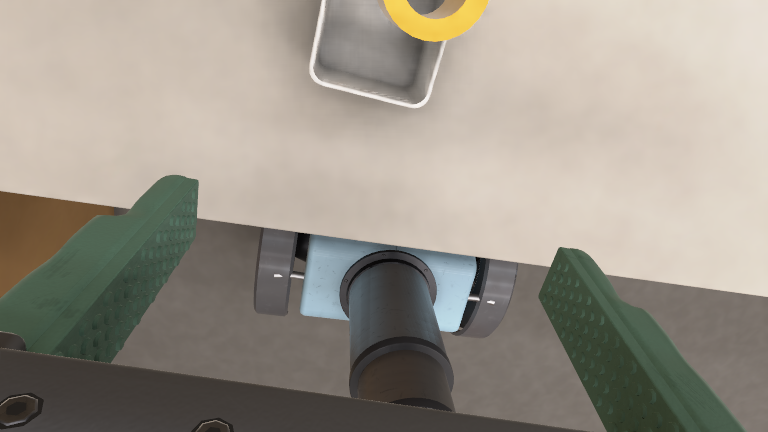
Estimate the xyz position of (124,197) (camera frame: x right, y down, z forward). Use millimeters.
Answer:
(-197, -14, 372)

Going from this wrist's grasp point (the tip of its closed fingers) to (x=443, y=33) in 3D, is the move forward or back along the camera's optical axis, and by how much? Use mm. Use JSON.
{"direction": "forward", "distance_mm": 82}

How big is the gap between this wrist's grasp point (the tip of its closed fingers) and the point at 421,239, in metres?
0.256

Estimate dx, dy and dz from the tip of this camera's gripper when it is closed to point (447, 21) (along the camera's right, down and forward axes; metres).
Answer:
(0.031, -0.100, 0.080)

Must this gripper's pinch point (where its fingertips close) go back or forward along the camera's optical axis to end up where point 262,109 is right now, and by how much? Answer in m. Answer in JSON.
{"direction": "forward", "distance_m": 0.200}

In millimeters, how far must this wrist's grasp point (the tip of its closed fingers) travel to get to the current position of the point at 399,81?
222

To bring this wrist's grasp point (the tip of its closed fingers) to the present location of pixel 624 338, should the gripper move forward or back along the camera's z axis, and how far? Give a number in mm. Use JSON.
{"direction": "back", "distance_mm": 38}

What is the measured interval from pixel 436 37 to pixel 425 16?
0.089 ft

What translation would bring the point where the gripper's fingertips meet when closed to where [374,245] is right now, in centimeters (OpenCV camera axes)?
(-1.8, 5.1, 82.1)

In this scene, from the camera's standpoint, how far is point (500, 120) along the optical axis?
369mm

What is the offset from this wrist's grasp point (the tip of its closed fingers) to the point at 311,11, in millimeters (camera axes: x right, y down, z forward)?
(-47, -145, 176)

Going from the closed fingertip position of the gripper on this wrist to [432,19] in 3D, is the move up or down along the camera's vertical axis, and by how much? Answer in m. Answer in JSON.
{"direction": "up", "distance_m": 0.101}

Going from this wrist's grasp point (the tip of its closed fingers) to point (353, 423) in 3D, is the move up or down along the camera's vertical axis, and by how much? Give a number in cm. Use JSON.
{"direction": "down", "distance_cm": 1.8}

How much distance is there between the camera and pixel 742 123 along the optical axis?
38.5 cm

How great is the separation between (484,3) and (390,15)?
0.146 feet

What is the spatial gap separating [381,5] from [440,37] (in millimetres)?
41

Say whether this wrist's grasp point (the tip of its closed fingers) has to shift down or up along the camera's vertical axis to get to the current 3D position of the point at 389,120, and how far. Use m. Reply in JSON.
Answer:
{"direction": "up", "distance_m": 0.079}

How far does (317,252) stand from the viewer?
0.947 meters

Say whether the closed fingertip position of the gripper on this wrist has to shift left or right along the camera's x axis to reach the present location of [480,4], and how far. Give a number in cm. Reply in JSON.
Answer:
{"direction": "right", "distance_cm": 4.7}

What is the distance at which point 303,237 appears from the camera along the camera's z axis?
1096 mm
